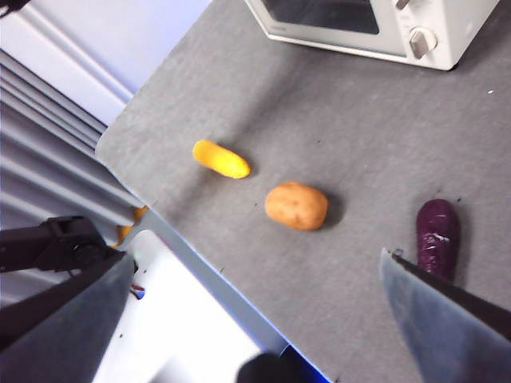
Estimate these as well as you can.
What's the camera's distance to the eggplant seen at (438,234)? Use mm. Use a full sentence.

The z-distance from the camera to the eggplant seen at (438,234) is 379 mm.

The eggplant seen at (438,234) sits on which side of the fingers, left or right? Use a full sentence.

In this image, the eggplant seen at (438,234) sits on the gripper's right.

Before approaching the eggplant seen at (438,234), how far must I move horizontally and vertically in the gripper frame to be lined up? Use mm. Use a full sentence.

Aligning the claw with the eggplant seen at (438,234) in the gripper's frame takes 186 mm to the right and 108 mm down.

